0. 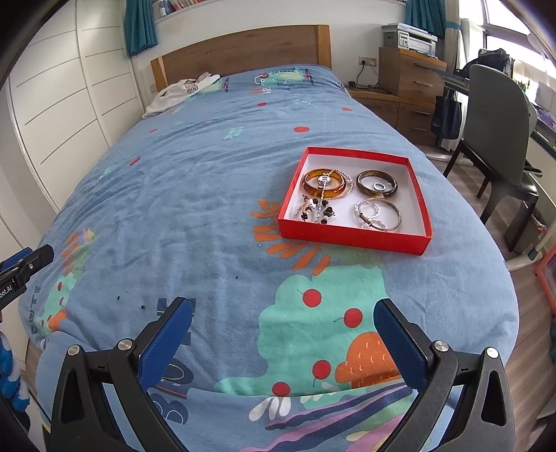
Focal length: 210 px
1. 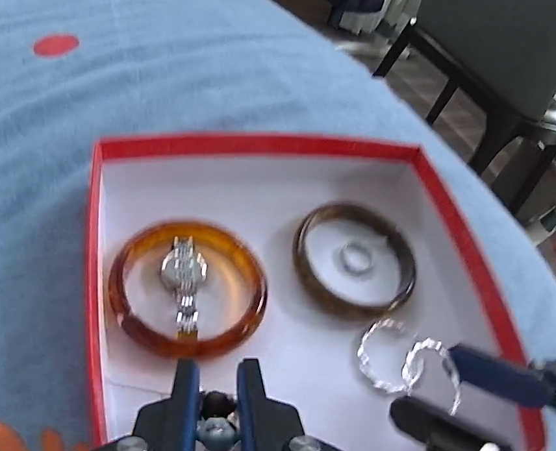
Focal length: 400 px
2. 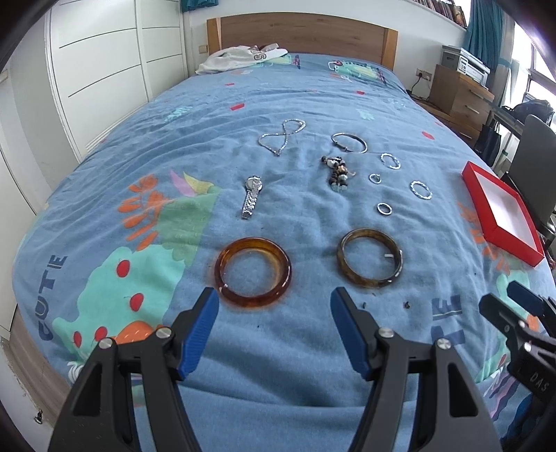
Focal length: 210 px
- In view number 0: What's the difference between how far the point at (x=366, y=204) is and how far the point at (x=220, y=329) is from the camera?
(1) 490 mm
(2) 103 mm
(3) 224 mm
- (2)
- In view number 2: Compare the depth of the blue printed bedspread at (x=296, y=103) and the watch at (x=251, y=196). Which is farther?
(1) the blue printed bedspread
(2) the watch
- (1)
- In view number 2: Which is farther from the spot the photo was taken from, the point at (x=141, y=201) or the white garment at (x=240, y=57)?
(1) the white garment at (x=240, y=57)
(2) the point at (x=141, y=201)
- (1)
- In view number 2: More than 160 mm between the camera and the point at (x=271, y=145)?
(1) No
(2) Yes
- (2)
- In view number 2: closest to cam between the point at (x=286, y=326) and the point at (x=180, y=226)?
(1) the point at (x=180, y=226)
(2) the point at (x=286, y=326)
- (2)
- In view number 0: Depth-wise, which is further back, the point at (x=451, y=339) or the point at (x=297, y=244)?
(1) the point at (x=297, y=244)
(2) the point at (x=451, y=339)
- (1)
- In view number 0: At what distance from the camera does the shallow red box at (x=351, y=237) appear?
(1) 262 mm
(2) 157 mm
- (1)
